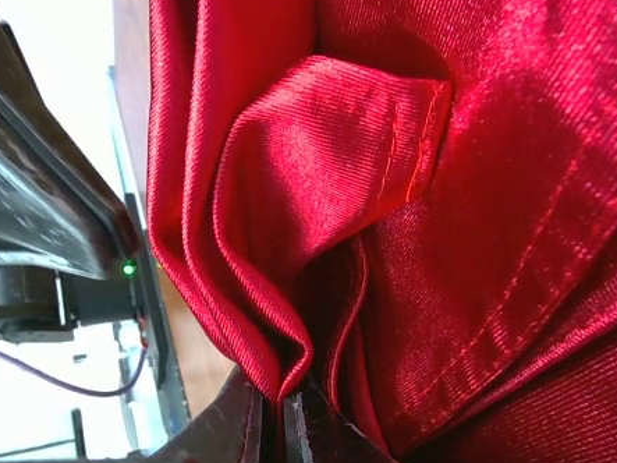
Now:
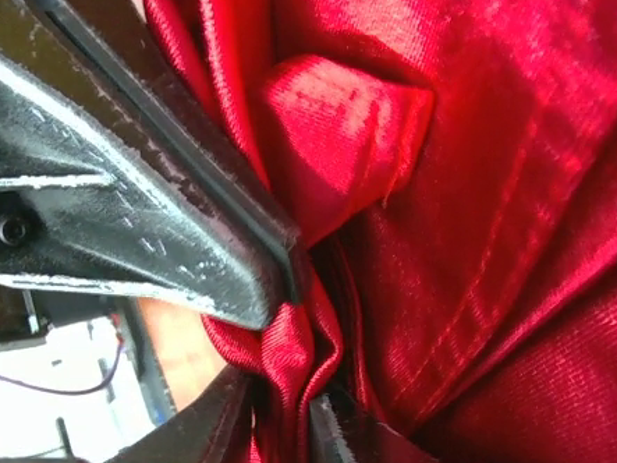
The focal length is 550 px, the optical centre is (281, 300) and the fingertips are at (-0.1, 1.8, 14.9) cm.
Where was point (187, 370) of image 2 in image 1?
[207, 383]
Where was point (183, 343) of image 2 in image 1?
[204, 357]
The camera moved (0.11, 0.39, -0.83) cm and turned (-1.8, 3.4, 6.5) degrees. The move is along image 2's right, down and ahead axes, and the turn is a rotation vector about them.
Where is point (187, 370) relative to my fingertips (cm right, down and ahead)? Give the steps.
Match in image 1: (207, 383)
Lens distortion: small
With the camera's turn undone = (207, 383) rotated by (1.8, -3.4, -6.5) degrees = (183, 376)
Disparity in y = 376 - 370 = 6 px, too small to triangulate
Depth ≈ 33.5 cm
Right of the camera = (x - centre x) * depth / focal length = (187 - 281) * 33.5 / 550 = -5.7 cm
Down from the camera = (y - centre y) * depth / focal length = (370 - 300) * 33.5 / 550 = 4.3 cm
Offset = (right, down, depth) - fingertips = (-5.7, 4.3, 33.5) - (-0.1, 1.8, 14.9) = (-5.6, 2.5, 18.6) cm
If I closed now, would that point be between the fingertips? no
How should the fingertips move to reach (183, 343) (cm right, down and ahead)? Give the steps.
Match in image 1: (204, 357)
Lens distortion: small
With the camera's turn undone = (204, 357) rotated by (1.8, -3.4, -6.5) degrees = (177, 350)
Disparity in y = 350 - 343 = 7 px, too small to triangulate
Depth ≈ 33.2 cm
Right of the camera = (x - centre x) * depth / focal length = (183 - 281) * 33.2 / 550 = -5.9 cm
Down from the camera = (y - centre y) * depth / focal length = (343 - 300) * 33.2 / 550 = 2.6 cm
Offset = (right, down, depth) - fingertips = (-5.9, 2.6, 33.2) - (-0.1, 1.8, 14.9) = (-5.8, 0.8, 18.3) cm
If I closed now, would that point be between the fingertips? no
